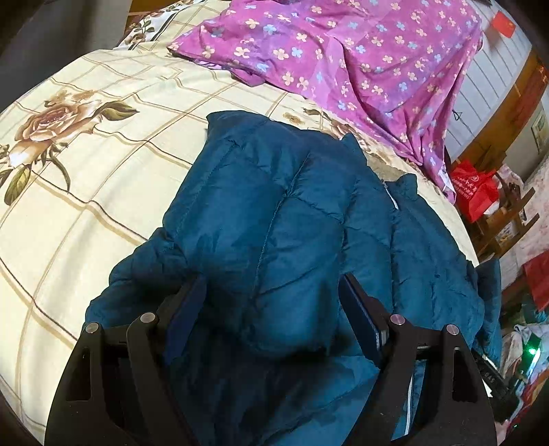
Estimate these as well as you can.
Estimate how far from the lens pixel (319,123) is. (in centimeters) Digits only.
41.6
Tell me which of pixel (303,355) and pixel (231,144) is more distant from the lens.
pixel (231,144)
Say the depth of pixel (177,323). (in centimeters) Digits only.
7.3
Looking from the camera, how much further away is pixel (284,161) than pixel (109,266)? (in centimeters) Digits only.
6.3
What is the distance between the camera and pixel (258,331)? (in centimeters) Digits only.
11.7
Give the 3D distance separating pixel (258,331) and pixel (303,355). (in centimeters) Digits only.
3.5
